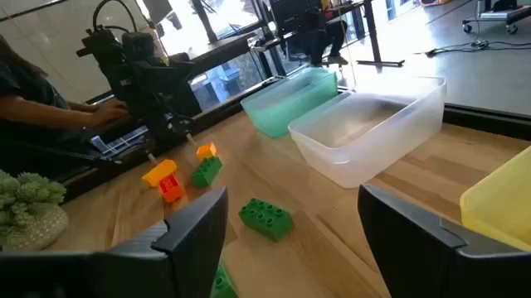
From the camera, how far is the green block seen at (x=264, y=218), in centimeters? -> about 31.3 cm
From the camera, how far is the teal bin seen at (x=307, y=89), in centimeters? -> about 52.8 cm
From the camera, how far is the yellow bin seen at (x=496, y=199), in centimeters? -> about 19.7 cm
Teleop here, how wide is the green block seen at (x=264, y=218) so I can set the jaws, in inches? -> about 1.4 in
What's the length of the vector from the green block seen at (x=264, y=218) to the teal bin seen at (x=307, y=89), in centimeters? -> about 30.2 cm
